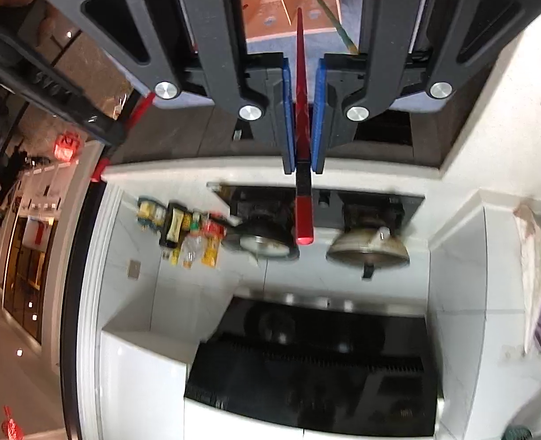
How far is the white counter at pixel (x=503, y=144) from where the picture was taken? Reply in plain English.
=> Roughly 16.7 in from the viewpoint.
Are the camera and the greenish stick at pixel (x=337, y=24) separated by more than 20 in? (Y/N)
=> N
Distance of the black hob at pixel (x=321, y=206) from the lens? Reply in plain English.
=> The depth is 36.3 in.
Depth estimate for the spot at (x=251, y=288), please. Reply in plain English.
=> It's 51.8 in away.
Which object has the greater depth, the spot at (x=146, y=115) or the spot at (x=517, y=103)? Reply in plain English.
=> It would be the spot at (x=146, y=115).
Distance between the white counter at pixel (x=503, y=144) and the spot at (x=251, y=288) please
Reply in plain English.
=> Looks like 47.0 in.
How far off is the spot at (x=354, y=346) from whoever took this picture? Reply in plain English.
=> That's 37.9 in.
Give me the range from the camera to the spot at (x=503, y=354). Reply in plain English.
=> 18.2 in.
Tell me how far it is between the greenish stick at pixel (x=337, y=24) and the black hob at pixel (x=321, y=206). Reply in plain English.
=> Around 28.2 in.
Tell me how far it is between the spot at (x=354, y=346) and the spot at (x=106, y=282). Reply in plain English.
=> Just about 44.7 in.
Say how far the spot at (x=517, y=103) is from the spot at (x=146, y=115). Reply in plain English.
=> Roughly 52.1 in.
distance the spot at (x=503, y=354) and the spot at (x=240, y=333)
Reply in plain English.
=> Just about 38.7 in.
